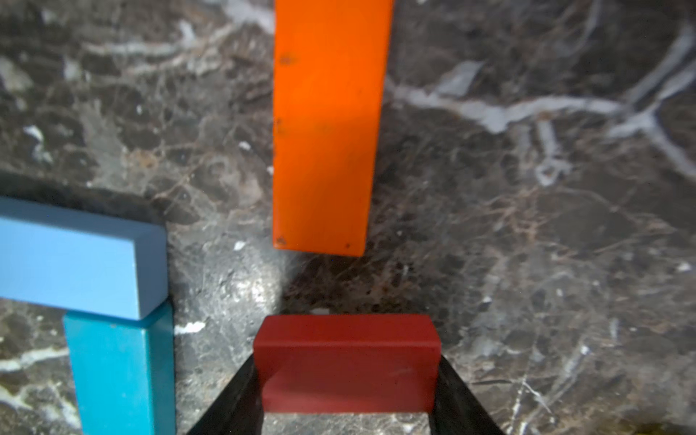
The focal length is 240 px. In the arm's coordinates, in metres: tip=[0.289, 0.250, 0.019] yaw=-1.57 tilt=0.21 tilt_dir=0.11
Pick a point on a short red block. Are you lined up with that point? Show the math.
Short red block: pixel (359, 363)
Where the gripper would land: (346, 361)
Gap right in the image: about 0.004 m
Gap up in the image: about 0.012 m
Image right, in the arm's axes = (cos(yaw), sin(yaw)) = (cos(-1.57), sin(-1.57)) = (0.001, -1.000)
Image up, in the arm's axes = (-sin(yaw), cos(yaw)) = (1.000, 0.001)
Move = gap right * image right + gap up * image up = 0.004 * (0.001, -1.000) + 0.012 * (1.000, 0.001) = (0.012, -0.004) m
Goal = tip + move = (0.289, 0.250) + (0.012, -0.004) = (0.301, 0.246) m
Distance to move = sqrt(0.012^2 + (-0.004)^2) = 0.013 m
Lined up (within 0.02 m)? 0.013 < 0.02, so yes
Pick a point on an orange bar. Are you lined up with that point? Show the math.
Orange bar: pixel (332, 35)
Where the gripper would land: (346, 361)
Gap right in the image: about -0.004 m
Gap up in the image: about 0.100 m
Image right, in the arm's axes = (cos(yaw), sin(yaw)) = (cos(-1.57), sin(-1.57)) = (0.001, -1.000)
Image up, in the arm's axes = (-sin(yaw), cos(yaw)) = (1.000, 0.001)
Move = gap right * image right + gap up * image up = -0.004 * (0.001, -1.000) + 0.100 * (1.000, 0.001) = (0.100, 0.004) m
Goal = tip + move = (0.289, 0.250) + (0.100, 0.004) = (0.389, 0.254) m
Distance to move = sqrt(0.100^2 + 0.004^2) = 0.100 m
Lined up (within 0.02 m)? 0.100 >= 0.02, so no
